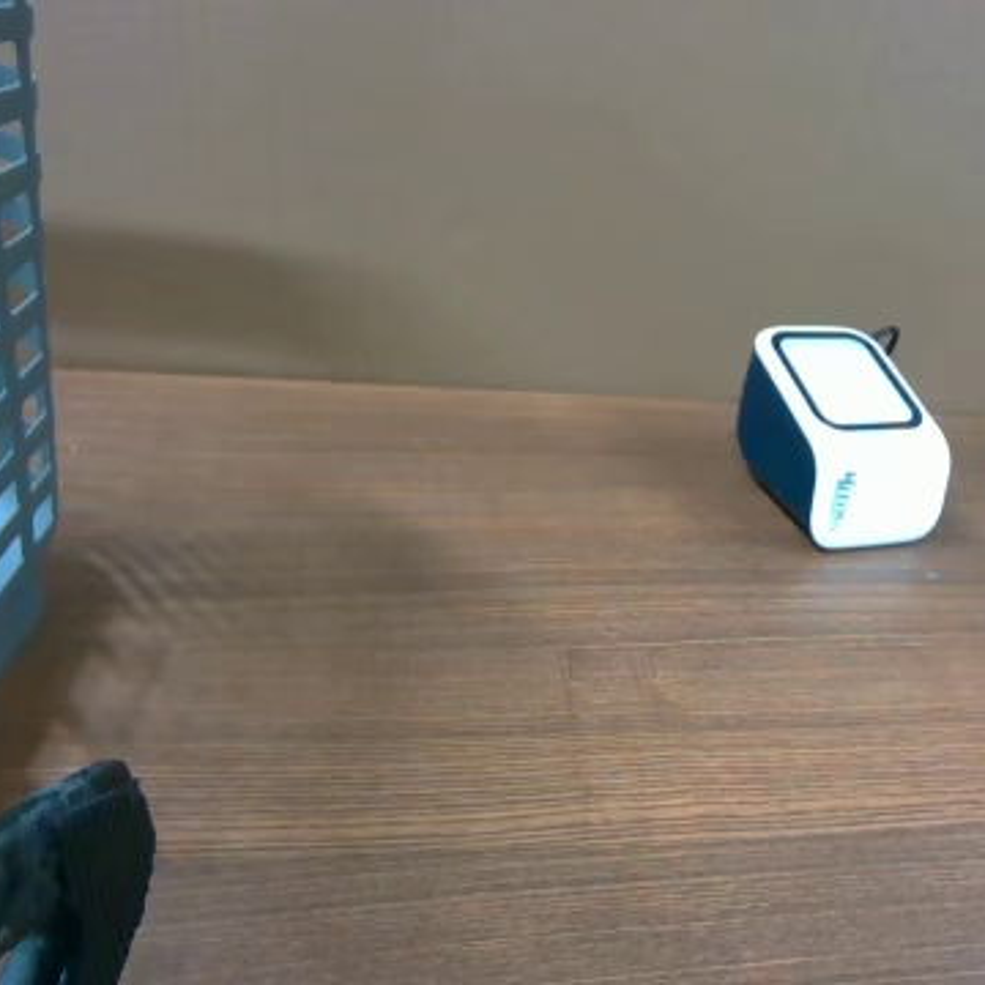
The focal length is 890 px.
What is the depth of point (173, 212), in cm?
54.3
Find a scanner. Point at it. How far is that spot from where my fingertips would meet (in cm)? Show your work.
Where the fingertips would meet: at (588, 810), depth ≈ 9.5 cm
Scanner: at (846, 439), depth ≈ 47.4 cm
Ahead = object depth - fingertip depth = 47.4 - 9.5 = 37.9 cm
Right of the fingertips ≈ 13.4 cm
Down from the fingertips ≈ -6.4 cm
Total distance = √(ahead² + right² + down²) = √(37.9² + 13.4² + (-6.4)²) = 40.7 cm
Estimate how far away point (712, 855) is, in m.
0.306
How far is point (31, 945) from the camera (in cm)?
7.9
